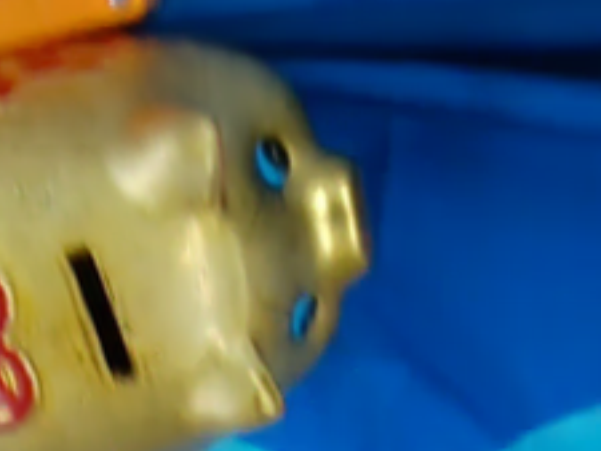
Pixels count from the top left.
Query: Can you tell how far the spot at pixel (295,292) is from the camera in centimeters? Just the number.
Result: 34.3
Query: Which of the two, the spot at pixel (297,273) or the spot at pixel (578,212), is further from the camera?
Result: spot at pixel (578,212)
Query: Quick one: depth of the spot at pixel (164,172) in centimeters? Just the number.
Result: 30.8
